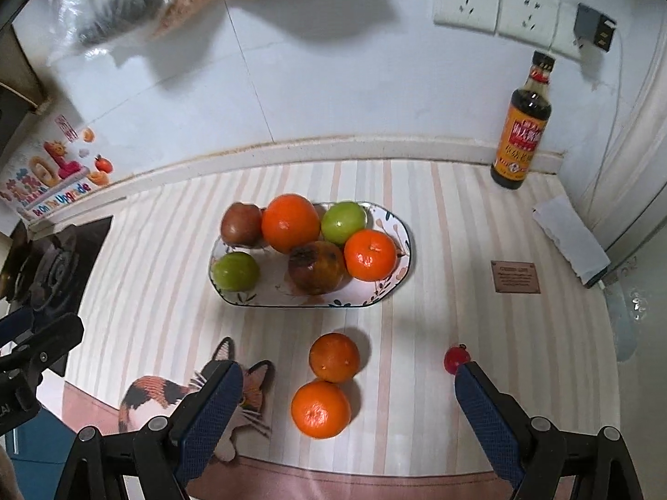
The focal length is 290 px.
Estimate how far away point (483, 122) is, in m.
0.373
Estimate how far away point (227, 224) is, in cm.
34.4
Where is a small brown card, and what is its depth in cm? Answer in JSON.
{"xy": [515, 277], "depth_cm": 34.4}
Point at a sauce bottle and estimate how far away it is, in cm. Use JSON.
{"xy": [522, 134], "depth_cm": 31.0}
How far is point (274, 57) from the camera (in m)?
0.296
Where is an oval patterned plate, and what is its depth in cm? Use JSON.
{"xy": [391, 286], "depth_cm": 32.6}
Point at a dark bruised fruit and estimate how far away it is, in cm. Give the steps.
Location: (316, 268)
Opposite edges: (289, 275), (344, 261)
Size in the image = sqrt((344 - 289)^2 + (275 - 261)^2) = 57 px
True size: about 6.4 cm
Depth = focal length * true size / size in the image = 290 * 6.4 / 57 = 32.6 cm
